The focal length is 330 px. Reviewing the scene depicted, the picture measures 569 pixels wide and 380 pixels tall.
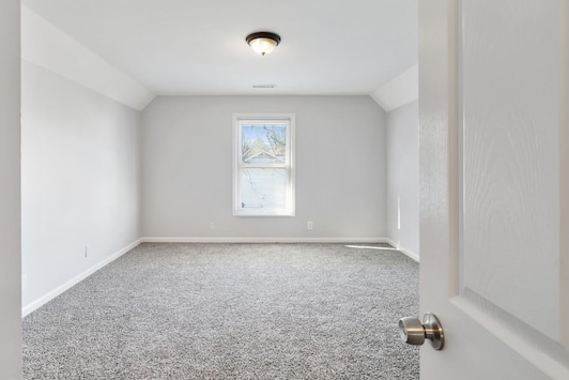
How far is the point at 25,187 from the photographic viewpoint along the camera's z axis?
260 centimetres

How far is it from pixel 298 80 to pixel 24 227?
3.40 metres

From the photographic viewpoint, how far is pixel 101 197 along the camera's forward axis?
392 centimetres

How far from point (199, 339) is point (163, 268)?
6.14 ft

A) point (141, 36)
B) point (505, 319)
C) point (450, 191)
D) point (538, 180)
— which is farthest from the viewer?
point (141, 36)

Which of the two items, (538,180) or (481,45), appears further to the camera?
(481,45)

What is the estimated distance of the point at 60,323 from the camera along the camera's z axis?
248 cm

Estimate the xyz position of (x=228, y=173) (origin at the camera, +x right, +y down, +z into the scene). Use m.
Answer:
(-0.91, -0.26, 5.24)

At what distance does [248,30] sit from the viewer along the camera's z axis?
271 centimetres

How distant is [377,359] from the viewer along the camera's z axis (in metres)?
2.14

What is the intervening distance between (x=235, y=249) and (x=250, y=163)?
141 cm

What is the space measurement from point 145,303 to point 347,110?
3985 millimetres

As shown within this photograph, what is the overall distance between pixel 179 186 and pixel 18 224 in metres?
4.64

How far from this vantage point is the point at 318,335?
2.41 metres

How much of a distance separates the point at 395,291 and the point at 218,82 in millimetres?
3303

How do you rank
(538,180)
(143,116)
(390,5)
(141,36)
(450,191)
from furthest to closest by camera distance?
(143,116)
(141,36)
(390,5)
(450,191)
(538,180)

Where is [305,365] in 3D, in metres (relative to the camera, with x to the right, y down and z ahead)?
(0.12, 1.04, 2.03)

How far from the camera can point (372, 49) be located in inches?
129

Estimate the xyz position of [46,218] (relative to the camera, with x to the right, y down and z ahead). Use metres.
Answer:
(-2.17, 0.26, 2.90)

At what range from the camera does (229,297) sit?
3097mm

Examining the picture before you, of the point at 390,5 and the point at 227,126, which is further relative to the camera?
the point at 227,126

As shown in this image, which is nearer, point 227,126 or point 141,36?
point 141,36

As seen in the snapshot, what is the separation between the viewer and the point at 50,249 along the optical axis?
2.98m
